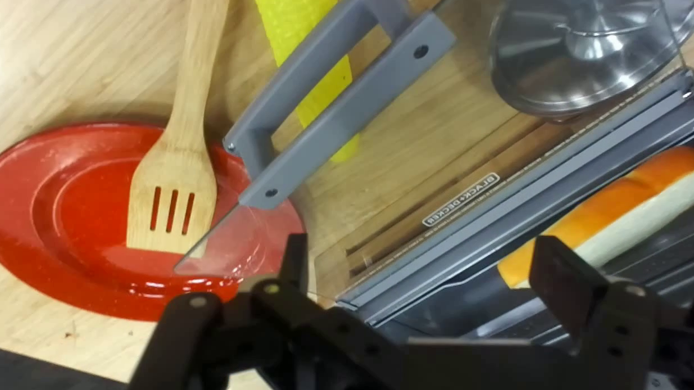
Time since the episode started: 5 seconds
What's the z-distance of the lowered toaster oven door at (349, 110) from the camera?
185 mm
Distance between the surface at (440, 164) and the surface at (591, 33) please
152 mm
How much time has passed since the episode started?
5 seconds have passed since the episode started.
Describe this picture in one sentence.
A robot gripper is over an open Black+Decker toaster oven with a bread-like item inside, next to a red plate, a slotted wooden spatula, a yellow item and a shiny metal lid on a wooden surface.
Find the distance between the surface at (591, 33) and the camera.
231 mm
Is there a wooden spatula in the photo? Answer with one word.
Yes
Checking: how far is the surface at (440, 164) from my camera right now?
357 mm
